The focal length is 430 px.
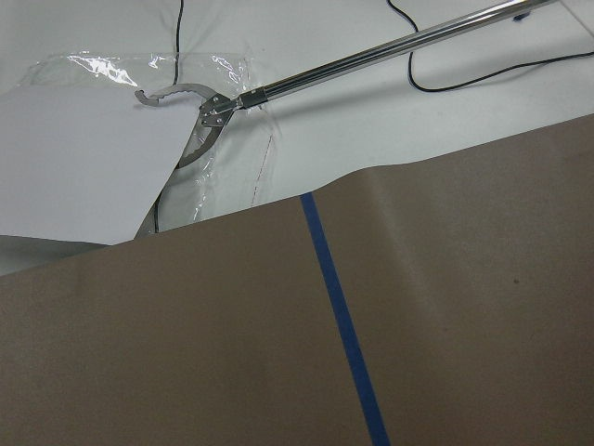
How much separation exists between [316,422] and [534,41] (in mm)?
544

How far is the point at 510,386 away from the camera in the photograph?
0.265m

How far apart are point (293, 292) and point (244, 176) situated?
0.734 ft

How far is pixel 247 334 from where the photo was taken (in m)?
0.304

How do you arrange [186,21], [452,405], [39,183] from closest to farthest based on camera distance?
[452,405]
[39,183]
[186,21]

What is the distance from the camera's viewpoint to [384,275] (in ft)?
1.020

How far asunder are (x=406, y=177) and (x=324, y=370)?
0.537 ft

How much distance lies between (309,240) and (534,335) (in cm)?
16.5

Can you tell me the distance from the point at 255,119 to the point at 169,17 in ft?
0.910

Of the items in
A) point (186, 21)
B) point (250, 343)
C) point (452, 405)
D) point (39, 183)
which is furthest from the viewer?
point (186, 21)

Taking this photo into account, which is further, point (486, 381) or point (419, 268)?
point (419, 268)

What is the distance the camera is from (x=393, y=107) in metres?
0.529

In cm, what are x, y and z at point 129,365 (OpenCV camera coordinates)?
(-11.8, 9.9, 30.4)

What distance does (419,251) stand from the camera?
316 millimetres

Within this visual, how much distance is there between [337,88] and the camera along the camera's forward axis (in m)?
0.556

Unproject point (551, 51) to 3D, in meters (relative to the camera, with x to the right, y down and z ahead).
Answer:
(0.321, -0.219, 0.541)

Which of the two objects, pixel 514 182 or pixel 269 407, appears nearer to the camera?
pixel 269 407

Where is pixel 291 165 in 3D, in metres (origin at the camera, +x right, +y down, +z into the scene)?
(-0.006, -0.070, 0.505)

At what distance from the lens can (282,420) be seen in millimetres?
273

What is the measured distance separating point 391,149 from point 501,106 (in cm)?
14.3

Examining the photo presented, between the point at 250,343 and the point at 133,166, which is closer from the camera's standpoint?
the point at 250,343

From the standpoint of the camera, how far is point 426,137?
0.501 meters

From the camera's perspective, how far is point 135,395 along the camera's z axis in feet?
0.963
